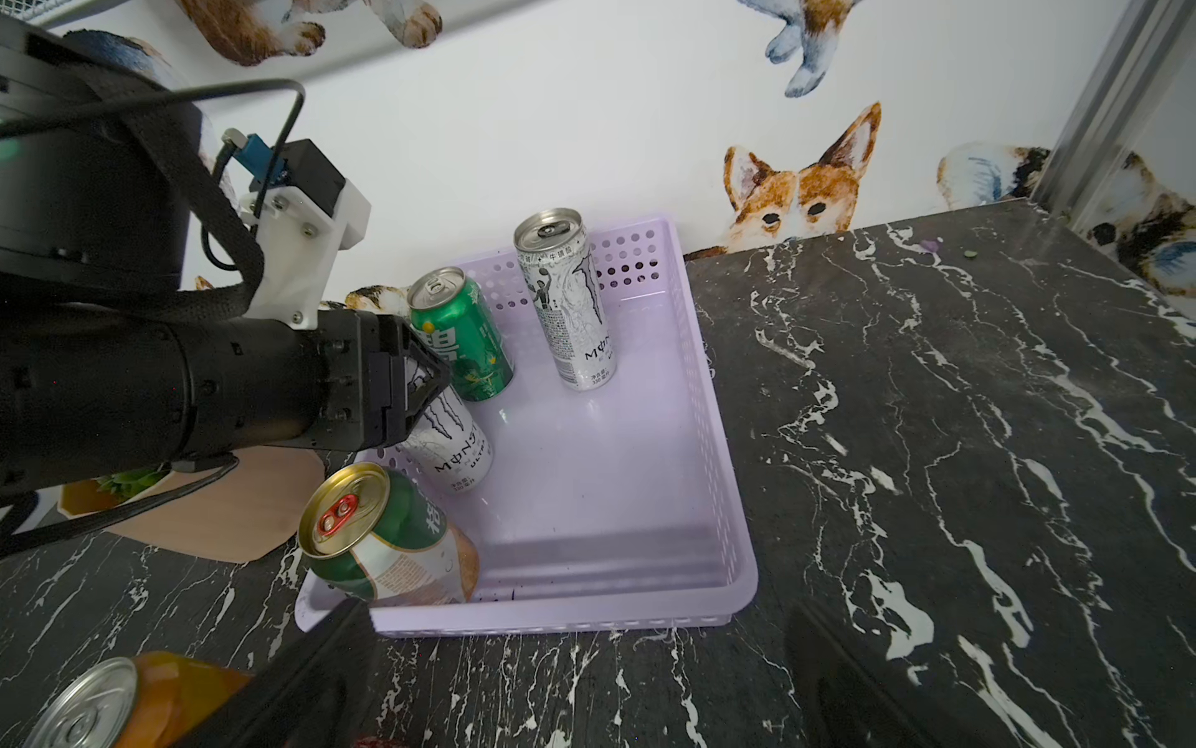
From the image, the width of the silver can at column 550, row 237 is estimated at 52 mm.
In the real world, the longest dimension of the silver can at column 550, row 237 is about 149 mm.
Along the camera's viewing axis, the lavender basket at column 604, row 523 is 314 mm out.
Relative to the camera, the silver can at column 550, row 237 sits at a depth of 311 mm.
